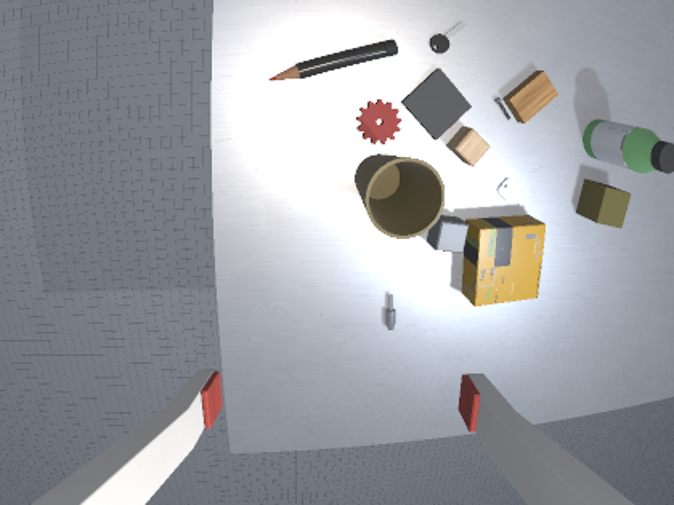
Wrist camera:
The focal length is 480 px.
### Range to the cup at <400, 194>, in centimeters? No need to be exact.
I'd estimate 45 centimeters.

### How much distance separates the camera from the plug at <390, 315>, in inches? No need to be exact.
I'd say 20 inches.

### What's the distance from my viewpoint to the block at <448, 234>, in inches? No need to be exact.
18 inches or so.

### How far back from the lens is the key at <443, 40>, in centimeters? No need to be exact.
It's roughly 42 centimeters from the lens.

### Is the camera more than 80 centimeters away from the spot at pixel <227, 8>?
no

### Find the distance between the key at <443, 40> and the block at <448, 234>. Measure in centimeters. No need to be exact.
My estimate is 19 centimeters.

